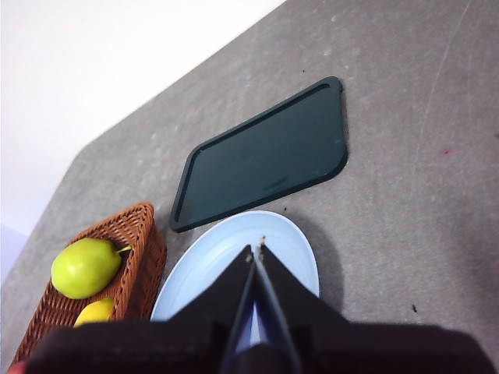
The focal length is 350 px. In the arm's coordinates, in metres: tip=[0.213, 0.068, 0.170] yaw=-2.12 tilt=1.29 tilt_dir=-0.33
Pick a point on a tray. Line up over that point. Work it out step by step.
Tray: pixel (266, 155)
Going straight down, the gripper lands: below the picture
Gap right in the picture: about -0.082 m
Gap up in the picture: about 0.282 m
Picture right, in the arm's axes = (cos(yaw), sin(yaw)) = (cos(-2.12), sin(-2.12)) = (-0.522, -0.853)
Picture up, in the arm's axes = (-sin(yaw), cos(yaw)) = (0.853, -0.522)
Move = gap right * picture right + gap up * picture up = -0.082 * (-0.522, -0.853) + 0.282 * (0.853, -0.522) = (0.283, -0.077) m
New position = tip + move = (0.213, 0.068) + (0.283, -0.077) = (0.496, -0.009) m
Distance to move = sqrt(0.283^2 + (-0.077)^2) = 0.293 m
Already lined up (within 0.02 m)? 0.293 >= 0.02, so no
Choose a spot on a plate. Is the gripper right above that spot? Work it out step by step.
Plate: pixel (203, 266)
Going straight down, the gripper lands: below the picture
Gap right in the picture: about -0.178 m
Gap up in the picture: about 0.163 m
Picture right, in the arm's axes = (cos(yaw), sin(yaw)) = (cos(-2.12), sin(-2.12)) = (-0.522, -0.853)
Picture up, in the arm's axes = (-sin(yaw), cos(yaw)) = (0.853, -0.522)
Move = gap right * picture right + gap up * picture up = -0.178 * (-0.522, -0.853) + 0.163 * (0.853, -0.522) = (0.232, 0.067) m
New position = tip + move = (0.213, 0.068) + (0.232, 0.067) = (0.445, 0.135) m
Distance to move = sqrt(0.232^2 + 0.067^2) = 0.241 m
Lined up (within 0.02 m)? 0.241 >= 0.02, so no
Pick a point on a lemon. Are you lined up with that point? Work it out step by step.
Lemon: pixel (95, 311)
Going straight down, the gripper lands: below the picture
Gap right in the picture: about -0.309 m
Gap up in the picture: about 0.136 m
Picture right, in the arm's axes = (cos(yaw), sin(yaw)) = (cos(-2.12), sin(-2.12)) = (-0.522, -0.853)
Picture up, in the arm's axes = (-sin(yaw), cos(yaw)) = (0.853, -0.522)
Move = gap right * picture right + gap up * picture up = -0.309 * (-0.522, -0.853) + 0.136 * (0.853, -0.522) = (0.277, 0.193) m
New position = tip + move = (0.213, 0.068) + (0.277, 0.193) = (0.490, 0.261) m
Distance to move = sqrt(0.277^2 + 0.193^2) = 0.338 m
Lined up (within 0.02 m)? 0.338 >= 0.02, so no
